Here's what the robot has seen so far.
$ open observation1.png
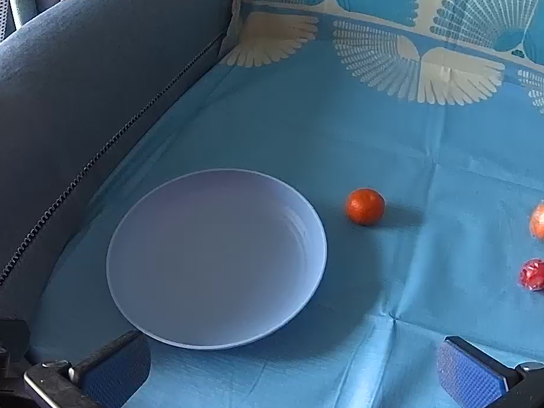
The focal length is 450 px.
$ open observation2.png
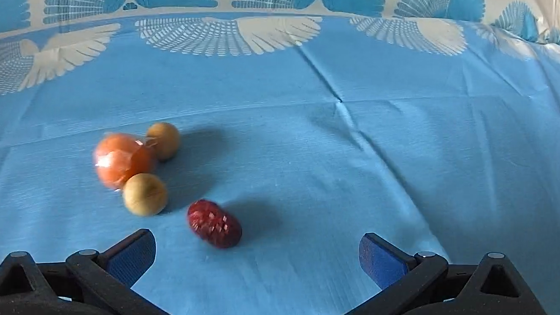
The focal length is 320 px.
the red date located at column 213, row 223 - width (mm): 20
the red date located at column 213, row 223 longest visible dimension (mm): 34
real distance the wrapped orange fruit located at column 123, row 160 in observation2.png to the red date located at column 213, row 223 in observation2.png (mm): 69
